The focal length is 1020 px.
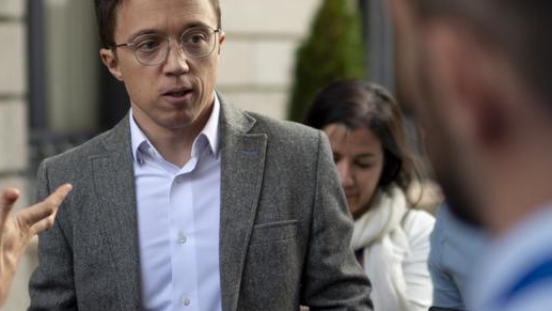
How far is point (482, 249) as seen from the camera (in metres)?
2.77

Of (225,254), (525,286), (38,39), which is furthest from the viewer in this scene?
(38,39)

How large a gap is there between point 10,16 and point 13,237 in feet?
13.4

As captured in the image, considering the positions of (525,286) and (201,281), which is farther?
(201,281)

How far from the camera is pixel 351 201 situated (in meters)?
3.94

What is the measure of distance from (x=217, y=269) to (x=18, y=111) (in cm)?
350

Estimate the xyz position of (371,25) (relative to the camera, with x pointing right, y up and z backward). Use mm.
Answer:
(885, 1224, -9769)

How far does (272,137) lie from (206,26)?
35cm

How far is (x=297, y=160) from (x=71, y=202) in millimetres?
602

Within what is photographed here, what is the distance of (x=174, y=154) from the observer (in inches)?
106

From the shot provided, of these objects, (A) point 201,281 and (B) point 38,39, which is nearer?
(A) point 201,281

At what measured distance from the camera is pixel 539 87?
2.86ft

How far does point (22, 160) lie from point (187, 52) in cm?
336

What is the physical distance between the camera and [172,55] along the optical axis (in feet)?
8.67

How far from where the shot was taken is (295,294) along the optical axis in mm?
2617

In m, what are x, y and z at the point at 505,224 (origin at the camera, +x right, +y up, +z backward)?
(0.20, -0.06, -0.90)

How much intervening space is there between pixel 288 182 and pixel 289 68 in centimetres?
641

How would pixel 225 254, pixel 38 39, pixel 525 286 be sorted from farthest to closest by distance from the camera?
1. pixel 38 39
2. pixel 225 254
3. pixel 525 286

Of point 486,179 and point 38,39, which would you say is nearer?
point 486,179

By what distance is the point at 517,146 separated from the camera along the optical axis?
2.91ft

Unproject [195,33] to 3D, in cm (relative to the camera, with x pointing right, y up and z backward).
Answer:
(-21, 32, -272)

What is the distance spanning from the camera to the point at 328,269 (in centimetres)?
265

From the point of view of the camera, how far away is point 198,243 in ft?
8.53
